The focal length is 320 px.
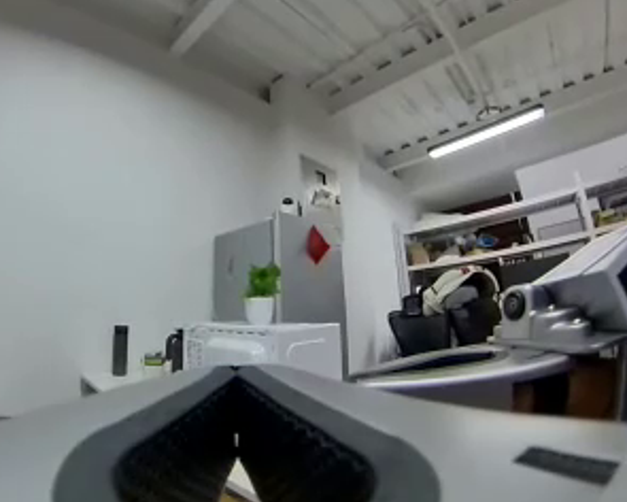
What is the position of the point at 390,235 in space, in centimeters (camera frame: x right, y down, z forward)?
(82.4, -16.3, 353.1)

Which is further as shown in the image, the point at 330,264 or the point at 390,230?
the point at 390,230

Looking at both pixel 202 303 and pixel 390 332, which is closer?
pixel 202 303

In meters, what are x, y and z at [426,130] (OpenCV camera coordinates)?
(1.258, -1.255, 3.368)

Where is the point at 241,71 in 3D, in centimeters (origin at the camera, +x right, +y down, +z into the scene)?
(-49.6, -136.1, 214.1)

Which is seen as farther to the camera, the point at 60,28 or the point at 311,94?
the point at 311,94

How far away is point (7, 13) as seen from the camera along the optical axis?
825 mm

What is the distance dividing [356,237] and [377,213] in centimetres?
72.5

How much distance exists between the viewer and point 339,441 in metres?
0.072

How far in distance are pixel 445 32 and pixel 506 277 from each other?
1.961 meters

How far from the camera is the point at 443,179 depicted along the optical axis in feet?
12.627

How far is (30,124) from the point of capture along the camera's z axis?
96.9cm

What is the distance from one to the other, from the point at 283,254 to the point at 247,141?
3.445ft

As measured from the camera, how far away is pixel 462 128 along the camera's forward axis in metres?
3.360

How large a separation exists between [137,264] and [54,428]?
4.965 feet

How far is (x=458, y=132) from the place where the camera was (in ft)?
11.107

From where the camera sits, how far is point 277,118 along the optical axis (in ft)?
7.430

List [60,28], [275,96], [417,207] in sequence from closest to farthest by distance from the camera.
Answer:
1. [60,28]
2. [275,96]
3. [417,207]

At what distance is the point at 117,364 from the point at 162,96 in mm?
1467

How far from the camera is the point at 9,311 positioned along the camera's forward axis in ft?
2.889

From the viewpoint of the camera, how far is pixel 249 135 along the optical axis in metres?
2.111

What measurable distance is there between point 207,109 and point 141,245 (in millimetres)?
1014

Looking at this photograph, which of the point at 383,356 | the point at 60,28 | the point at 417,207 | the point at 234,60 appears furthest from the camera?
the point at 417,207
